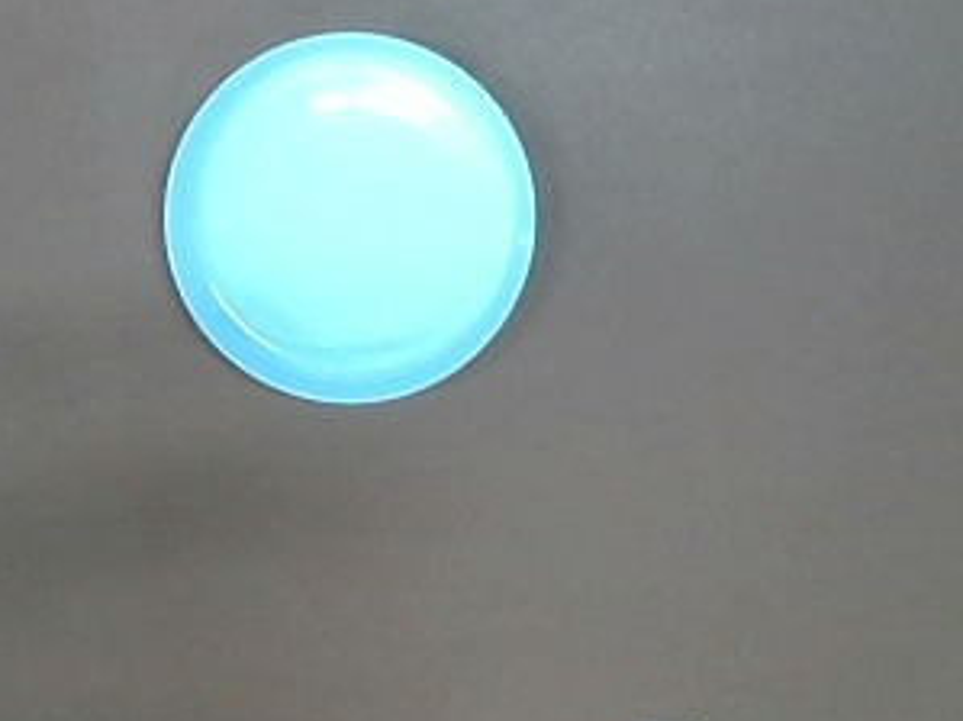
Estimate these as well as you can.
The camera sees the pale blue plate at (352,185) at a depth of 63.0 cm.
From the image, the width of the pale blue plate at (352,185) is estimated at 18.3 cm.
